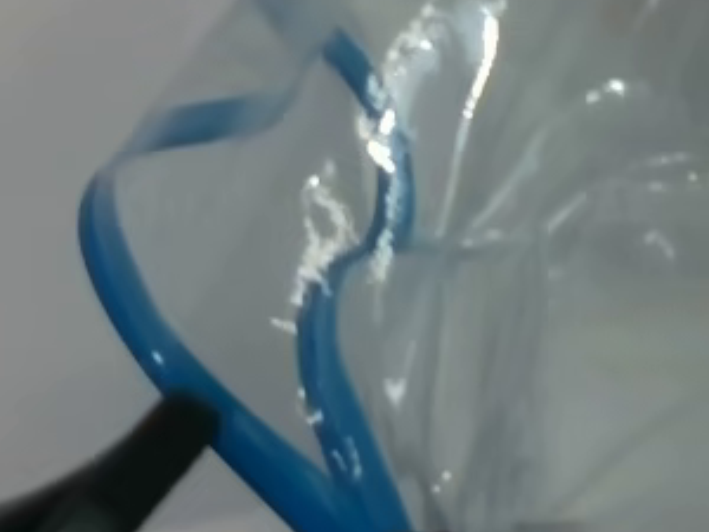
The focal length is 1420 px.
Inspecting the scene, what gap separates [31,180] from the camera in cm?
81.3

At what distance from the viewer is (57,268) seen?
32.95 inches

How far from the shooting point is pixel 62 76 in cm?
79.0

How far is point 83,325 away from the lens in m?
0.856

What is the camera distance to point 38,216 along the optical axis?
0.822 m

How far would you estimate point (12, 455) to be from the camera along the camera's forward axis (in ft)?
2.913
